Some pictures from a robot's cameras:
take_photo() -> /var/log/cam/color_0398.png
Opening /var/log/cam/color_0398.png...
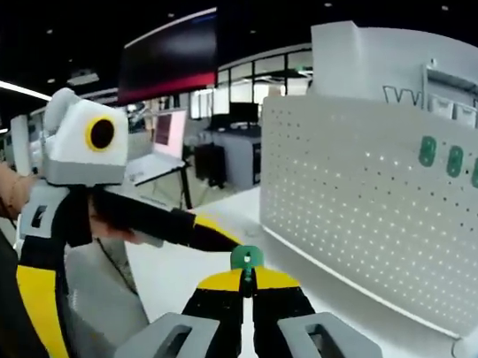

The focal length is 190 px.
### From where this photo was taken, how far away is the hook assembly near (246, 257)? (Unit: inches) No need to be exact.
5 in

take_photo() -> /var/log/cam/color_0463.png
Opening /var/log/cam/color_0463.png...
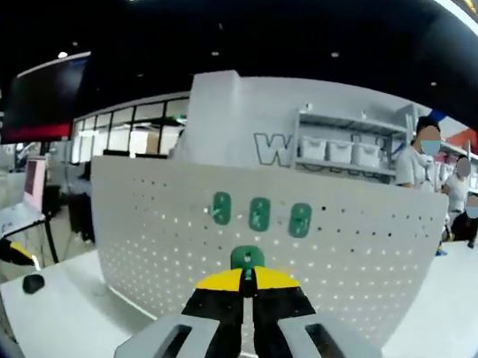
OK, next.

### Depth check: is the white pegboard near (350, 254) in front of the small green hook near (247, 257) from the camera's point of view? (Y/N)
N

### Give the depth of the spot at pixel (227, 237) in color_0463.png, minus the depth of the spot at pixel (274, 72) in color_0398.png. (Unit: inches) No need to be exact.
-135 in

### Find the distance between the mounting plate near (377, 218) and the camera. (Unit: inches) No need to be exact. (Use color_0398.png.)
10 in

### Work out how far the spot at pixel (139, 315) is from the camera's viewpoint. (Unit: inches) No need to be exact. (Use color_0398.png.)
10 in

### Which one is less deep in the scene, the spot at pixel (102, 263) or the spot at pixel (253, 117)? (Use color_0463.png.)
the spot at pixel (102, 263)

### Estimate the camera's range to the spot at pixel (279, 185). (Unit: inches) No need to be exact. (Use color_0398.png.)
18 in

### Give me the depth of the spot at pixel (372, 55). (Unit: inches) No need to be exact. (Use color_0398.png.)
67 in

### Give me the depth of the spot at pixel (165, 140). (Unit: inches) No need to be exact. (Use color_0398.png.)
34 in

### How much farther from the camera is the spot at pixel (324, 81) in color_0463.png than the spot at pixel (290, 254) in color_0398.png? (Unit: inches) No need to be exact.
77 in

